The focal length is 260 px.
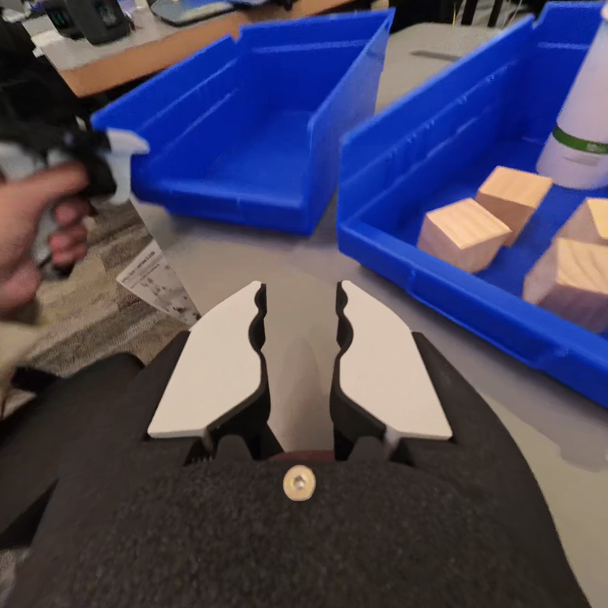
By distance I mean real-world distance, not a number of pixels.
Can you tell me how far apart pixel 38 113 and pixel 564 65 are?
2.151 meters

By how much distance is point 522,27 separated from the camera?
0.730 ft

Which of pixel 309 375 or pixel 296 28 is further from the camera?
pixel 296 28

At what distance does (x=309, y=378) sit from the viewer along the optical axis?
179 mm

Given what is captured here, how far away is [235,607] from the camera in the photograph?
36mm

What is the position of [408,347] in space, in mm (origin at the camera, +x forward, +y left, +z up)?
(86, -35, -15)

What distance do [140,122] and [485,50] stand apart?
316 millimetres

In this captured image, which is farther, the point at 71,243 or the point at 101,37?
the point at 101,37

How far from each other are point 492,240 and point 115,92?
0.627 m

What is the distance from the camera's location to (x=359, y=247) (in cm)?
18.3

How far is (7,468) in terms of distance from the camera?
0.205 metres

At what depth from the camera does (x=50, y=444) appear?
0.685 ft

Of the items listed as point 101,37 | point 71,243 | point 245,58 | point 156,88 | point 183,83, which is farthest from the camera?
point 101,37

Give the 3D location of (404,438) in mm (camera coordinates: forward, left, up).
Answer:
(61, -24, -32)

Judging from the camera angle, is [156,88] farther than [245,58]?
No

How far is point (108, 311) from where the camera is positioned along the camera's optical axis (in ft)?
4.047

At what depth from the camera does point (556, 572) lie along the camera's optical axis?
42mm

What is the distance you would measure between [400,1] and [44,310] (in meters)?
2.122

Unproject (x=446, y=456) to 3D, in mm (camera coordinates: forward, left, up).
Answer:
(57, -32, -34)

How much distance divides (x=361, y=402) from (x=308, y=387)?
11.2 centimetres

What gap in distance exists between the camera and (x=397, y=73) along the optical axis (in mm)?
463

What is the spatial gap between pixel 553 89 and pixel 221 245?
0.366 metres

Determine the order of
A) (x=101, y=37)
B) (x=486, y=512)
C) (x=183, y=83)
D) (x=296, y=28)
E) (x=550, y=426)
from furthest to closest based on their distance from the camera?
(x=101, y=37)
(x=296, y=28)
(x=183, y=83)
(x=550, y=426)
(x=486, y=512)
